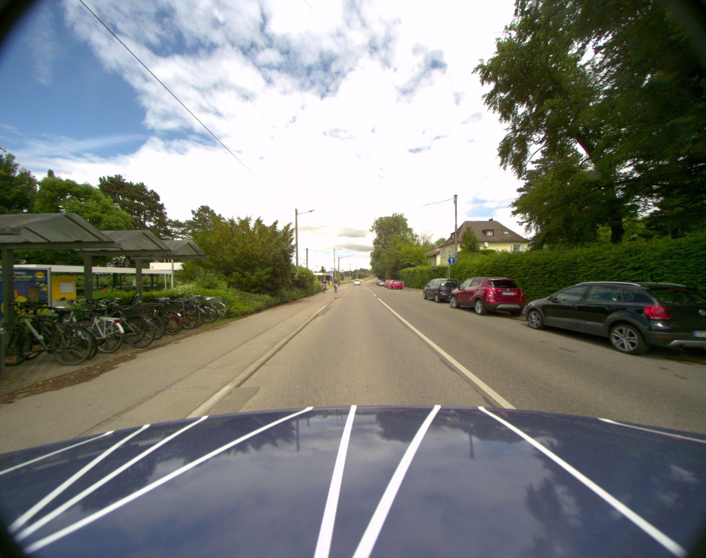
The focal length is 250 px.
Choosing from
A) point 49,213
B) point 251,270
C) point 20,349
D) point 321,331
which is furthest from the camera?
point 49,213

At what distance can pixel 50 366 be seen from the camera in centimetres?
441

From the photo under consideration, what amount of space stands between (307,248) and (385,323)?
3015 cm

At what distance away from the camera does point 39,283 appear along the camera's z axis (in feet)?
27.0

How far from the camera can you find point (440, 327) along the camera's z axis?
8.51m

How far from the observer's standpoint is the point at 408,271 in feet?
142

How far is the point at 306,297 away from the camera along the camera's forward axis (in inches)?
878

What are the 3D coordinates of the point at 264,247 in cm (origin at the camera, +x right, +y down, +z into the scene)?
(-477, -182, 1323)

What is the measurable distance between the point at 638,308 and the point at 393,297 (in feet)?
57.0

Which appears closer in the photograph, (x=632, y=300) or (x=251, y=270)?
(x=632, y=300)

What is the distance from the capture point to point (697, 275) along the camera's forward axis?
6.60 meters

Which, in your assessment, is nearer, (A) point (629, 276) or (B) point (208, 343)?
(B) point (208, 343)

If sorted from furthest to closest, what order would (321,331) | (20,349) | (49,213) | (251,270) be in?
(49,213) > (251,270) > (321,331) > (20,349)

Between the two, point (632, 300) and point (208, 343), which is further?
point (208, 343)

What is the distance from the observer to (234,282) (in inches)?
498

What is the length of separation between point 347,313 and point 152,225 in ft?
144

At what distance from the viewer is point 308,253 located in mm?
37692

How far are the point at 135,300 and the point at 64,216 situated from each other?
34.8 meters

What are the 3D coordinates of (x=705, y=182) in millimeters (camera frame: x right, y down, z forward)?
(14654, -4154, 10356)

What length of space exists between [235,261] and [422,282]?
88.1 feet

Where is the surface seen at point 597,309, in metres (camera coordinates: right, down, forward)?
(5.64, 0.64, 5.75)

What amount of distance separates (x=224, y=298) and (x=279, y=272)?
16.4ft

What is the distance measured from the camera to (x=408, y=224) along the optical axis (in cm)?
7482
